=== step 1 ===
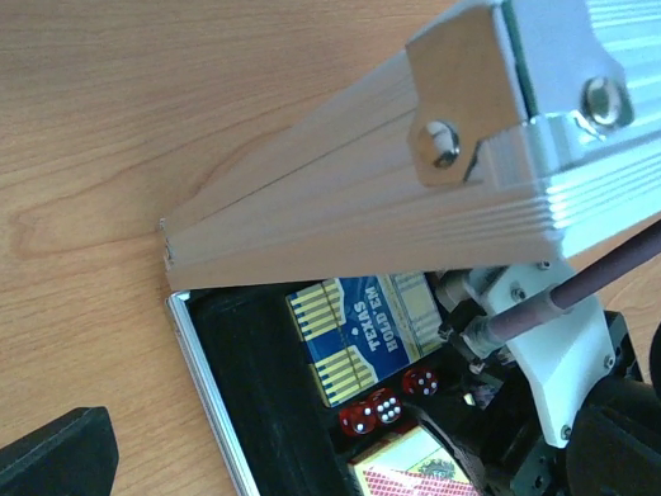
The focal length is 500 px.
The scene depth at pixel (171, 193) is 0.27m.
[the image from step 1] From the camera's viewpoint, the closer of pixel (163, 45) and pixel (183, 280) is pixel (183, 280).
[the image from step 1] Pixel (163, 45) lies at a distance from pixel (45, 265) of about 0.14m.
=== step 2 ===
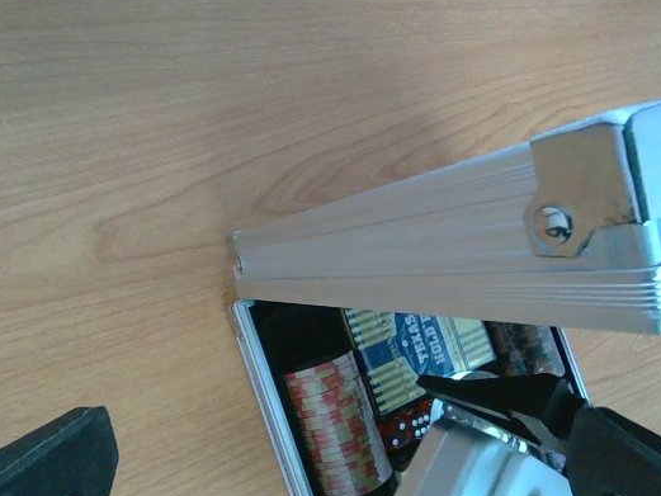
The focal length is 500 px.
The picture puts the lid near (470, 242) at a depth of 0.09m.
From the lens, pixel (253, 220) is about 0.30m away.
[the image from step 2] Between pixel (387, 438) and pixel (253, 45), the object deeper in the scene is pixel (253, 45).
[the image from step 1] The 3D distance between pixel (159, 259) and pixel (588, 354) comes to 0.21m.
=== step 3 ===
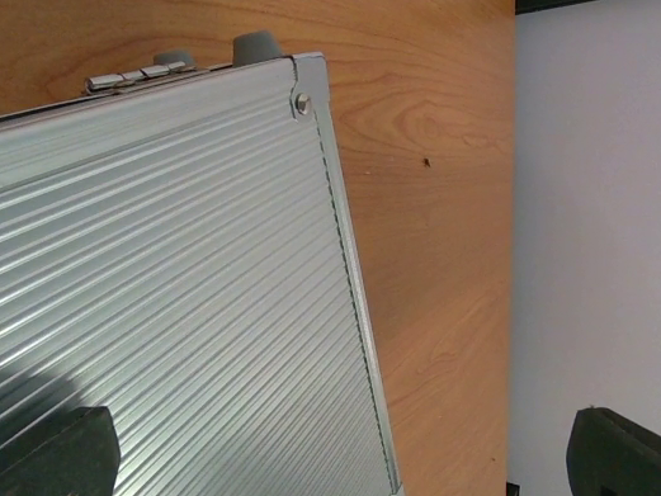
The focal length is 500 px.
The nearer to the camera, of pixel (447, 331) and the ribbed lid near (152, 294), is the ribbed lid near (152, 294).
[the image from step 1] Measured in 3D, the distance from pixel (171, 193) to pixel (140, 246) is 0.03m.
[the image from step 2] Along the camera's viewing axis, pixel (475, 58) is 0.41m out.
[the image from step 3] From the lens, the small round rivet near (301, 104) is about 0.15m away.
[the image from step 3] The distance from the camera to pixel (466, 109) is 0.46m.
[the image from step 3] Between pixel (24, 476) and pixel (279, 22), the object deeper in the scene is pixel (279, 22).
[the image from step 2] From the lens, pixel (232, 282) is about 0.28m away.
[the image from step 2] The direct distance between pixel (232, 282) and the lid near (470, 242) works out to 0.21m.
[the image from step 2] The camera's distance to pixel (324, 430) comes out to 0.24m.
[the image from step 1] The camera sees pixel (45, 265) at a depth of 0.24m.
